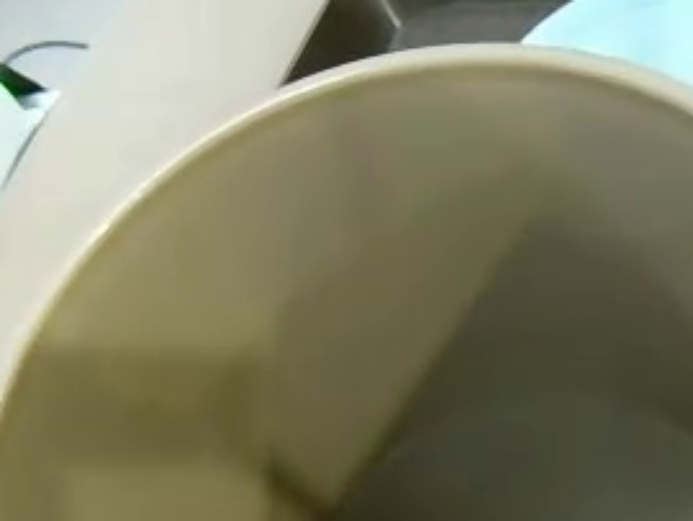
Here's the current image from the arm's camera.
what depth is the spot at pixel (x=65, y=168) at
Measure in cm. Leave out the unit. 40.6
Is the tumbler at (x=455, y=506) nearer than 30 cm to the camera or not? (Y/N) Y
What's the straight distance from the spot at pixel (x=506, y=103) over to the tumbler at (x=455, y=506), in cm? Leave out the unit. 7.2
